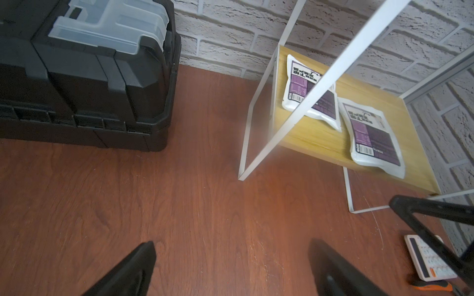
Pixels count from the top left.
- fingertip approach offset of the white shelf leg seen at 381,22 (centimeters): 5.7
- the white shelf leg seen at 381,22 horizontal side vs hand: right
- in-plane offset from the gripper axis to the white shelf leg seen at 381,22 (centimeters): 8.6 right / 10.8 up
